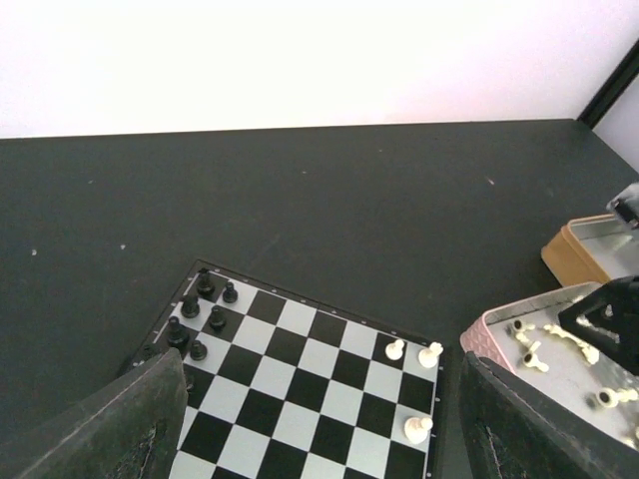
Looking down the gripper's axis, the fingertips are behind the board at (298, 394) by 18 cm.
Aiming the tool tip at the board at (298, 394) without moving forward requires 2 cm to the left and 20 cm down.
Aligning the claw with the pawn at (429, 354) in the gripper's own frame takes 10 cm to the right and 19 cm down.
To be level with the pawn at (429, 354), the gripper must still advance 22 cm.
